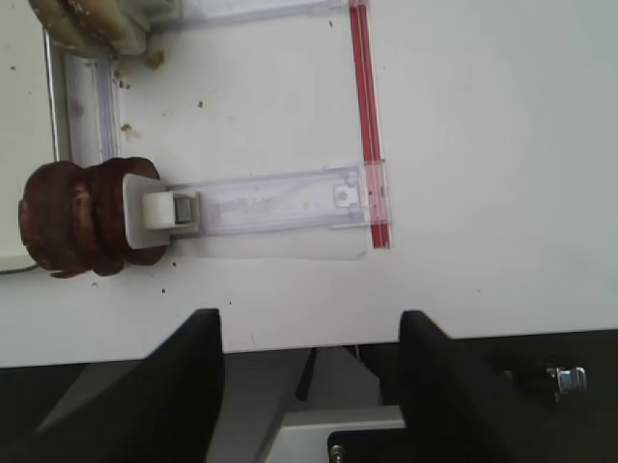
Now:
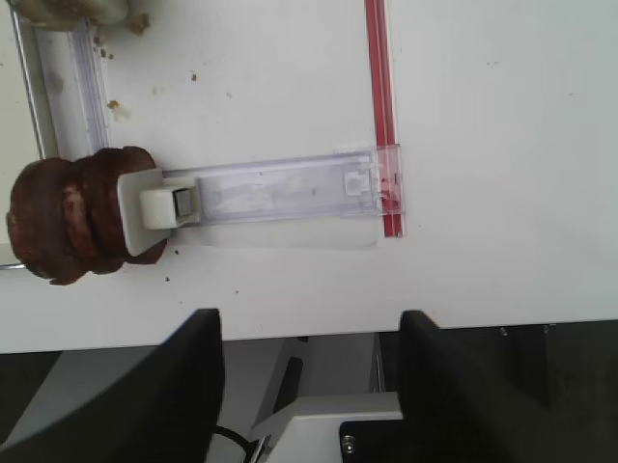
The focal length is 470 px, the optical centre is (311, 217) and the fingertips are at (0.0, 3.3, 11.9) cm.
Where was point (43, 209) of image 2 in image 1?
[53, 202]
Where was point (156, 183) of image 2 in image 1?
[159, 190]
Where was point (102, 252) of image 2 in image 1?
[104, 252]
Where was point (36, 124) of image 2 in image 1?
[55, 140]
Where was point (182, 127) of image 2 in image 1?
[186, 147]
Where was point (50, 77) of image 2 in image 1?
[73, 105]
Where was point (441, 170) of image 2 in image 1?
[424, 183]
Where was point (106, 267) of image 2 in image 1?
[107, 268]
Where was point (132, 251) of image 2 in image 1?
[132, 244]
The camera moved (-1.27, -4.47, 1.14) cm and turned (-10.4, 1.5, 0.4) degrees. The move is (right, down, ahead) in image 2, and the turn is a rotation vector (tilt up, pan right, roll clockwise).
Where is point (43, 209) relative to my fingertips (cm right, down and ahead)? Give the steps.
Match in image 1: (53, 202)
Lens distortion: small
Corrected for the turn = (53, 202) rotated by (10.4, -1.5, -0.4) degrees = (30, 116)
Shift in y = 116 - 209 = -93 px
Pixels from centre = 116 - 217 = -101 px
Depth = (focal length * move down - pixels from centre * move ahead) / shift = (470 * (-4.47) - (-101) * 1.14) / (-93) = (-2100.9 - (-115.14)) / (-93) = -1985.76 / (-93) = 21.4 cm
Right of the camera: about -12.1 cm
Down from the camera: about -0.3 cm
Offset = (right, down, depth) - fingertips = (-12.1, -0.3, 21.4) - (0.0, 3.3, 11.9) = (-12.1, -3.6, 9.5) cm
Would closing now pinch that exact spot? no
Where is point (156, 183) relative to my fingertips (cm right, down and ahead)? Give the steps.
Match in image 1: (159, 190)
Lens distortion: small
Corrected for the turn = (159, 190) rotated by (10.4, -1.5, -0.4) degrees = (140, 103)
Shift in y = 103 - 183 = -80 px
Pixels from centre = 103 - 217 = -114 px
Depth = (focal length * move down - pixels from centre * move ahead) / shift = (470 * (-4.47) - (-114) * 1.14) / (-80) = (-2100.9 - (-129.96)) / (-80) = -1970.94 / (-80) = 24.6 cm
Right of the camera = (x - centre x) * depth / focal length = (156 - 311) * 24.6 / 470 = -8.1 cm
Down from the camera = (y - centre y) * depth / focal length = (183 - 217) * 24.6 / 470 = -1.8 cm
Offset = (right, down, depth) - fingertips = (-8.1, -1.8, 24.6) - (0.0, 3.3, 11.9) = (-8.1, -5.1, 12.7) cm
Would closing now pinch that exact spot? no
